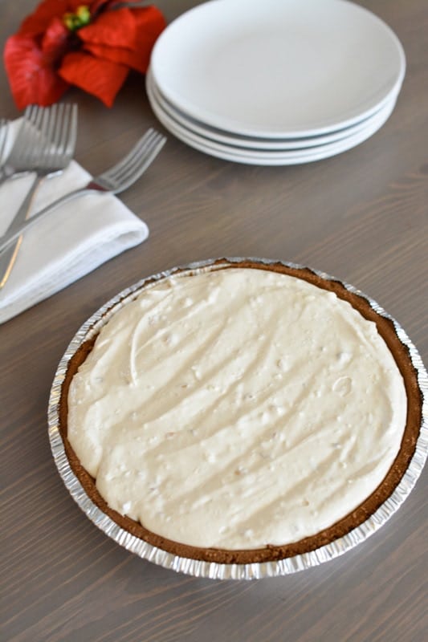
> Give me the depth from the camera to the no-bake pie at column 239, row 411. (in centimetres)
60 centimetres
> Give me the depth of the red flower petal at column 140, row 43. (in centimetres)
82 centimetres
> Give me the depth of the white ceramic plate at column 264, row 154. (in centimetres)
74 centimetres
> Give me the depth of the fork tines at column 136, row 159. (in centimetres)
76 centimetres
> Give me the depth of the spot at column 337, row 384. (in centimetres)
60 centimetres
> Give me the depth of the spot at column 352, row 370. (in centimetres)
61 centimetres
